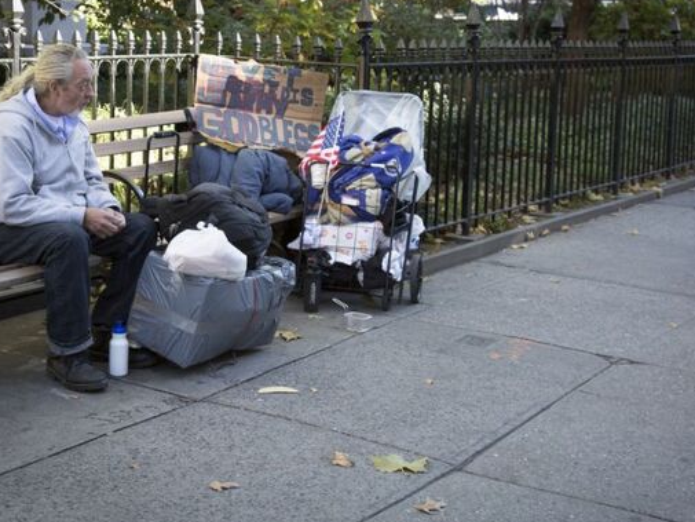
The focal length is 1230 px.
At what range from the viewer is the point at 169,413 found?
17.2 ft

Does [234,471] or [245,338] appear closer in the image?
[234,471]

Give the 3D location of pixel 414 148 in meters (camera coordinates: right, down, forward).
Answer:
(0.41, -0.68, 7.42)

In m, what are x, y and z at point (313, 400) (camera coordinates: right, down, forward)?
(-0.15, 0.62, 5.52)

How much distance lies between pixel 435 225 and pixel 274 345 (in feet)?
8.94

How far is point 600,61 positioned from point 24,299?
6.20 m

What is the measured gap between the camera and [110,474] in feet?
14.9

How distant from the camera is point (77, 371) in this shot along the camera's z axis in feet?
17.8

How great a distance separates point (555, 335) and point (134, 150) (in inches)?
101

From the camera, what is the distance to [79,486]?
4400 mm

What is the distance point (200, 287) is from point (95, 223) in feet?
1.80

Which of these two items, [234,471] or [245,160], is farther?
[245,160]

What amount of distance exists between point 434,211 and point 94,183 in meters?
3.56

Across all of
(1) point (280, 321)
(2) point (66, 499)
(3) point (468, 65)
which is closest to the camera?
(2) point (66, 499)

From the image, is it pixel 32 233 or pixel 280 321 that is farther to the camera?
pixel 280 321

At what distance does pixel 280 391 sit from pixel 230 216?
36.0 inches

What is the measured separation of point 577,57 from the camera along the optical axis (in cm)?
1055

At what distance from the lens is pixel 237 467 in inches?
184

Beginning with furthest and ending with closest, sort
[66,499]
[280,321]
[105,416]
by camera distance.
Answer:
1. [280,321]
2. [105,416]
3. [66,499]

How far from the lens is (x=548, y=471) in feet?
15.7

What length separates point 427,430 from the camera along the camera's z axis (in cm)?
519

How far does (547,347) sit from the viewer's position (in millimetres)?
6597

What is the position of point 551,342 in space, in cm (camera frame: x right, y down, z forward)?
(111, 44, 672)
